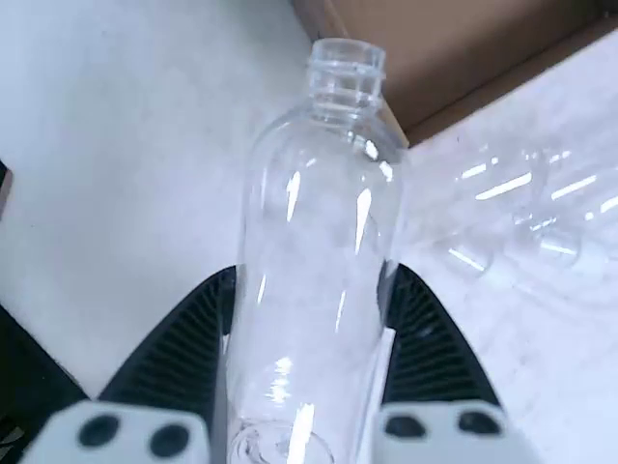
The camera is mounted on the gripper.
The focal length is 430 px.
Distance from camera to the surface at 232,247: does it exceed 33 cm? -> No.
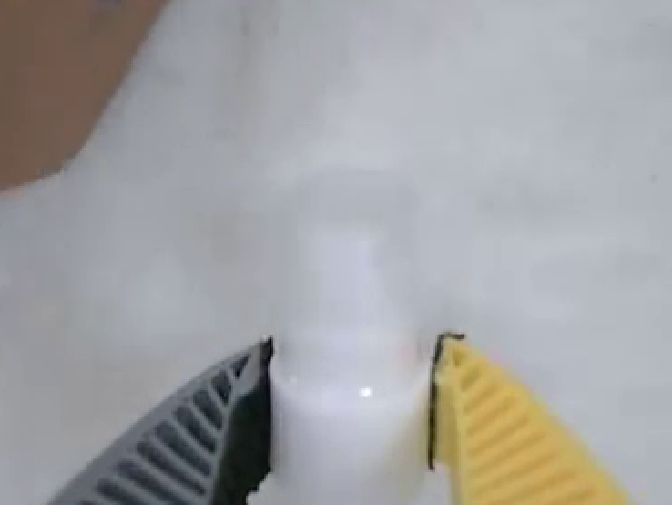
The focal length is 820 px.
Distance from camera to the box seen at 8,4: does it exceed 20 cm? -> No.
